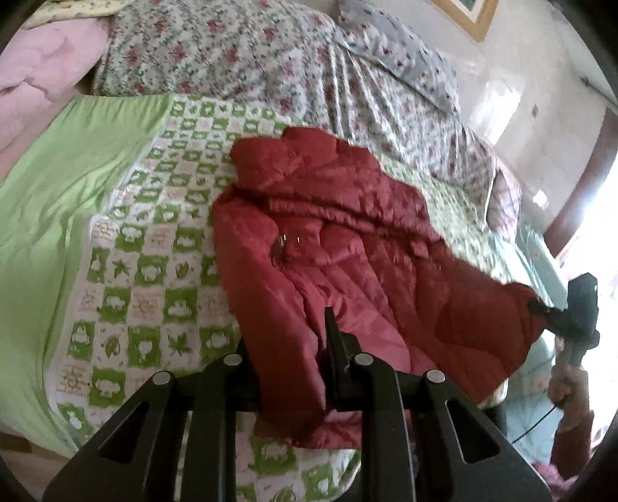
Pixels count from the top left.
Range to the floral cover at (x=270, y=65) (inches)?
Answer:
18.2 in.
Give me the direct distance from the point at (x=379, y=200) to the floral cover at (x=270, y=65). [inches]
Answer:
17.3 in.
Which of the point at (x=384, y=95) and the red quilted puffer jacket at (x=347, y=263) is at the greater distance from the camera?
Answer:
The point at (x=384, y=95).
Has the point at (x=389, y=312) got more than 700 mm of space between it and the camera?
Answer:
No.
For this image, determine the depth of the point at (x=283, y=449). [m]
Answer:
0.153 m.
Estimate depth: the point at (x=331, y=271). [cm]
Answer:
30.4 cm.
